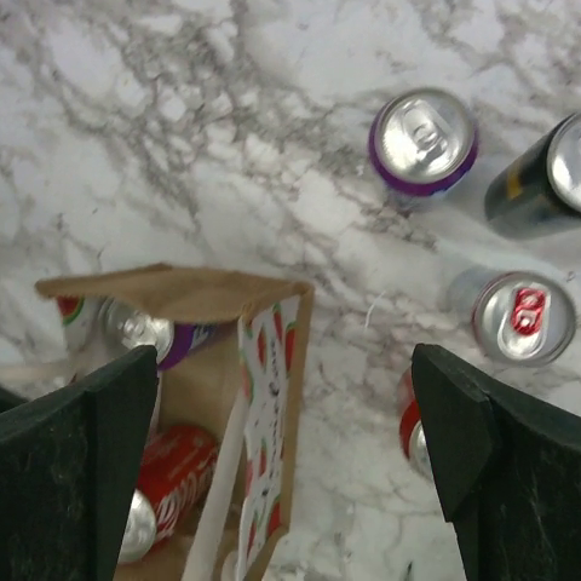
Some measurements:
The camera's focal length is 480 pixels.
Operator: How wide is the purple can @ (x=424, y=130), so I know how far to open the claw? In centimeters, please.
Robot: 5.9 cm.
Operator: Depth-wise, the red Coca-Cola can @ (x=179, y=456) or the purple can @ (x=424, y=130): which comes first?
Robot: The purple can.
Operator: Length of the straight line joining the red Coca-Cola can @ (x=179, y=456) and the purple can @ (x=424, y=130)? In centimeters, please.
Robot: 29.1 cm.
